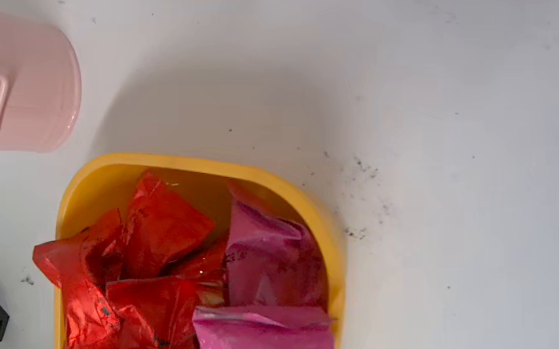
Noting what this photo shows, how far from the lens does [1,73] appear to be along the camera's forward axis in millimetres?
228

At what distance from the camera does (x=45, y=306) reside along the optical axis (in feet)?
1.030

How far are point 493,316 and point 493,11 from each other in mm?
126

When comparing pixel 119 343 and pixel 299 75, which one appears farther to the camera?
pixel 299 75

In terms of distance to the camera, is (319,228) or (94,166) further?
(94,166)

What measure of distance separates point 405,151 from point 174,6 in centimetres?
15.6

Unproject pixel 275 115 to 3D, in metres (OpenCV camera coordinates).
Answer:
(-0.005, -0.030, 0.248)

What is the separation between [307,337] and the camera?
16.1 cm

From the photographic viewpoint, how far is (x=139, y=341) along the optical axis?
0.609 feet

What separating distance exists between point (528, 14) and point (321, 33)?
0.085m

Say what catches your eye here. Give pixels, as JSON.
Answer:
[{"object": "box", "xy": [335, 249]}]

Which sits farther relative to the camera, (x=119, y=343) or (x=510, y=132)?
(x=510, y=132)

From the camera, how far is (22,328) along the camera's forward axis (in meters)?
0.324

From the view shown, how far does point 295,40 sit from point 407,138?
7.5cm

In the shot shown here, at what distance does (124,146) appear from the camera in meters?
0.282

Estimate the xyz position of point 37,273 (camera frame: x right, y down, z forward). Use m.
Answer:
(-0.201, 0.076, 0.315)

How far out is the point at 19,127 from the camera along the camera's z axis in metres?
0.257

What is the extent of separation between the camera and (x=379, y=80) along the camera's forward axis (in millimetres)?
232
